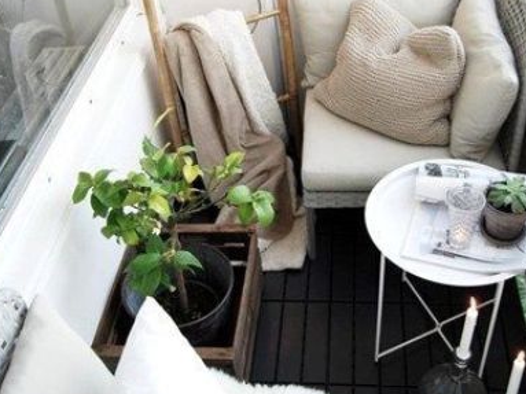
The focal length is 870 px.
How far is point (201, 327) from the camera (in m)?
2.070
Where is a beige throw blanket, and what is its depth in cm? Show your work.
Location: (227, 118)
Edges: (175, 30), (290, 231)
Span in pixels = √((290 − 175)² + (231 − 30)²) = 232 px
Physical span ≈ 66.8 cm
Depth = focal length × physical span ÷ span in pixels = 870 × 66.8 ÷ 232 = 250.5 cm
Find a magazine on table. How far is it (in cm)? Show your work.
Location: (438, 221)
Edges: (415, 186), (514, 268)
Span in pixels = √((514 − 415)² + (268 − 186)²) = 129 px
Physical span ≈ 29.9 cm
Depth = focal length × physical span ÷ span in pixels = 870 × 29.9 ÷ 129 = 201.7 cm
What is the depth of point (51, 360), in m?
1.583
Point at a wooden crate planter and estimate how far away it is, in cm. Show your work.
Location: (241, 310)
Edges: (99, 354), (260, 276)
Span in pixels = √((260 − 99)² + (354 − 276)²) = 179 px
Physical span ≈ 44.6 cm
Depth = focal length × physical span ÷ span in pixels = 870 × 44.6 ÷ 179 = 216.8 cm
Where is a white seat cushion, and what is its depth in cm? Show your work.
Location: (356, 153)
Edges: (302, 148), (503, 165)
Span in pixels = √((503 − 302)² + (165 − 148)²) = 202 px
Physical span ≈ 53.8 cm
Depth = focal length × physical span ÷ span in pixels = 870 × 53.8 ÷ 202 = 231.7 cm
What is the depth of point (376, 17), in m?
2.373
